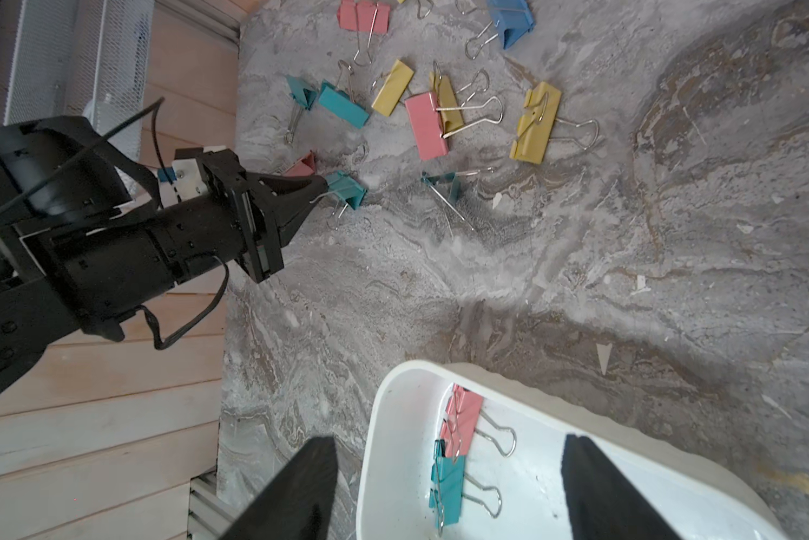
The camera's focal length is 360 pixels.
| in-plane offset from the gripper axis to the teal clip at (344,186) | 124 mm to the left, 37 mm down |
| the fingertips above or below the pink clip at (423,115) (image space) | below |
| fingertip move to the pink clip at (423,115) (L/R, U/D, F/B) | 27 mm to the left, 43 mm up, 266 mm forward |
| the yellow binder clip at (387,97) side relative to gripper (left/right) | left |
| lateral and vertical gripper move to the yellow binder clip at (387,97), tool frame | 68 mm to the left, 50 mm up |
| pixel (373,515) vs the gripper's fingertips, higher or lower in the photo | lower |
